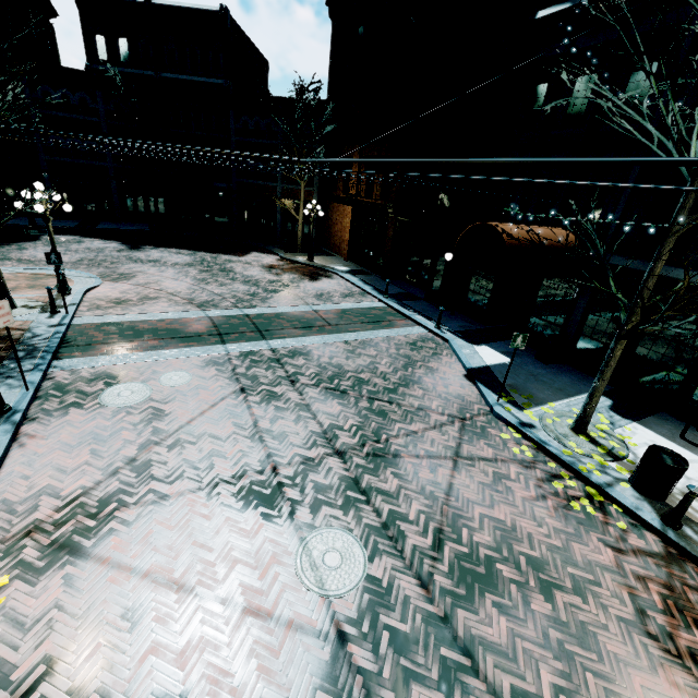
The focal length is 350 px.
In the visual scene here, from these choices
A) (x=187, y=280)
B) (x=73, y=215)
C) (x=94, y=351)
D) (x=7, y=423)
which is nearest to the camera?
(x=7, y=423)

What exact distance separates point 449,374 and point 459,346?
2145 millimetres

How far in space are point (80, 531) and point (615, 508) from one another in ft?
29.4

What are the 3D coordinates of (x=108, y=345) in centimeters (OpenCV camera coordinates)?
(-688, -11, 998)

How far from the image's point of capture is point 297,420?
7.84 metres

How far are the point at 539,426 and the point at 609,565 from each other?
11.0 ft

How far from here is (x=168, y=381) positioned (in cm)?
866

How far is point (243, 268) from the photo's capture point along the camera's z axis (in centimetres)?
1964

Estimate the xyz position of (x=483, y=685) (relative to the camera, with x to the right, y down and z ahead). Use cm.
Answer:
(151, 377, 391)

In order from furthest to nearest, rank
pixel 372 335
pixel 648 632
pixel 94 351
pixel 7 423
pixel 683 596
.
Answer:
pixel 372 335
pixel 94 351
pixel 7 423
pixel 683 596
pixel 648 632

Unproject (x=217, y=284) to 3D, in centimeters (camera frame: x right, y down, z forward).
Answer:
(-619, -306, 1644)

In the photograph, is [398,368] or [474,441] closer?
[474,441]

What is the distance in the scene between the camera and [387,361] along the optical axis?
1102cm

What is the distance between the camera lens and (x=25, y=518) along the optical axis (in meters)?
5.08

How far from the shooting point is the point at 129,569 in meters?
4.60

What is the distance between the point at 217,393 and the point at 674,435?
37.3 ft

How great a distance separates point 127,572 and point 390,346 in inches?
363

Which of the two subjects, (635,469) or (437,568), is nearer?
(437,568)

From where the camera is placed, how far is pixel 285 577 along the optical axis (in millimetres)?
4734

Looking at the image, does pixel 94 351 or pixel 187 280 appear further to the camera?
pixel 187 280

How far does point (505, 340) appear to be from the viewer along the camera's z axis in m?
13.4

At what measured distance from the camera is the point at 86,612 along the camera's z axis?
13.5 ft

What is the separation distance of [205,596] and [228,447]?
2.75 meters
